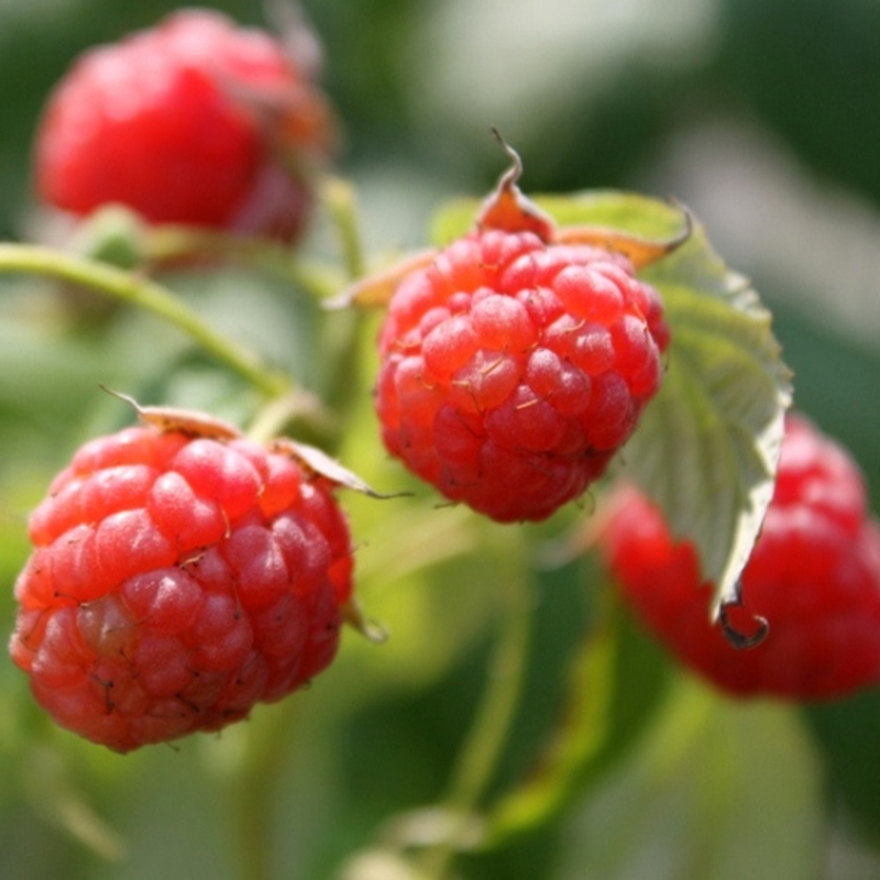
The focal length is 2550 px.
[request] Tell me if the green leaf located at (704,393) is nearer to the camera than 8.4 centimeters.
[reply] no
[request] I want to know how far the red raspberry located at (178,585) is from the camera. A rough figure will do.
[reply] 14 centimeters
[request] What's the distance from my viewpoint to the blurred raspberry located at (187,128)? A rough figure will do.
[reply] 20 centimeters
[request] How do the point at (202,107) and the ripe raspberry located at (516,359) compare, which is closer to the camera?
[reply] the ripe raspberry located at (516,359)
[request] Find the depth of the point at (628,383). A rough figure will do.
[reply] 14 centimeters
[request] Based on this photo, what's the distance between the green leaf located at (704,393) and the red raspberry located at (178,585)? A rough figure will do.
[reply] 4 centimeters
